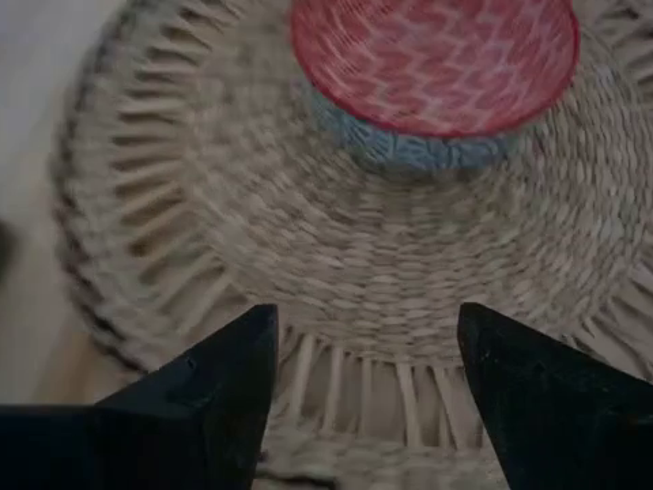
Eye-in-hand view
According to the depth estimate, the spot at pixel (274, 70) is 24.7 cm from the camera.
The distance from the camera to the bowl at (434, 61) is 18.1 cm.
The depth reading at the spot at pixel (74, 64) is 25.0 cm.
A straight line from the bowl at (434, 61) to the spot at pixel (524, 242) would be 9.2 cm long.
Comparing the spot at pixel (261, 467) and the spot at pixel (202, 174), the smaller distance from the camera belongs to the spot at pixel (261, 467).
